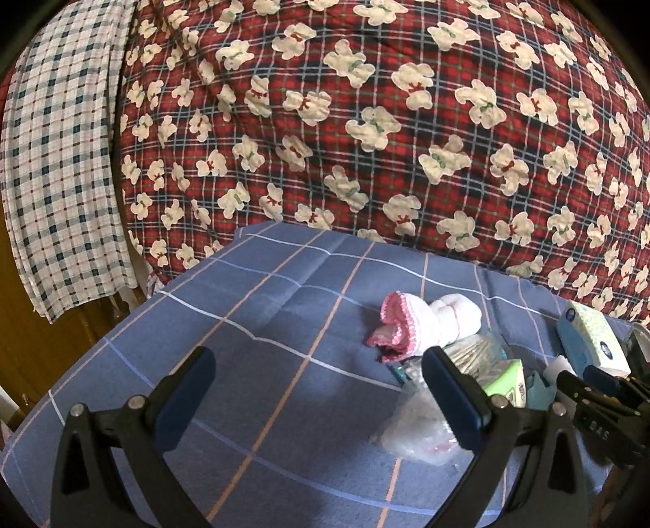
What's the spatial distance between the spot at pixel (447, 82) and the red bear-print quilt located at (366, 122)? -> 135 mm
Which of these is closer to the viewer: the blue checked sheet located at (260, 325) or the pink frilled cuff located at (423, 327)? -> The pink frilled cuff
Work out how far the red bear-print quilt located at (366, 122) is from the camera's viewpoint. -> 293 mm
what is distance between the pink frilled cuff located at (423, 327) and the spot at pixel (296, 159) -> 327 mm
